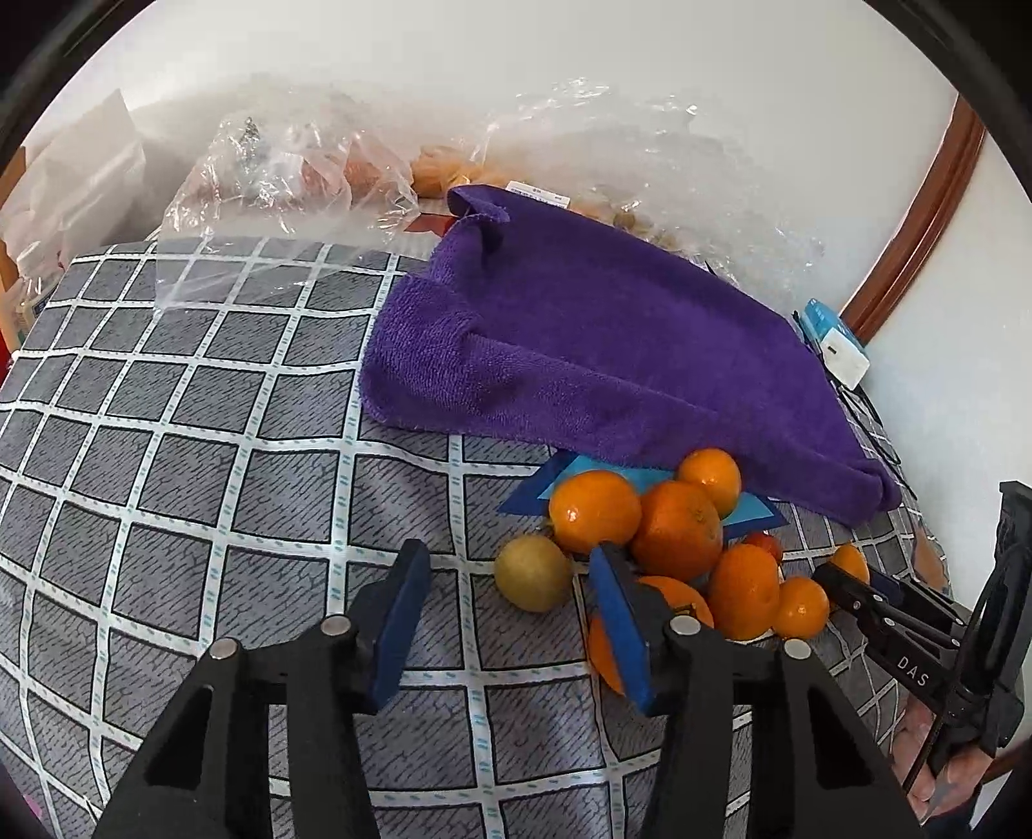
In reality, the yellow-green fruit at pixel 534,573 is 27 millimeters wide.
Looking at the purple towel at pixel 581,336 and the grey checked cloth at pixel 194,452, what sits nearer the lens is the grey checked cloth.
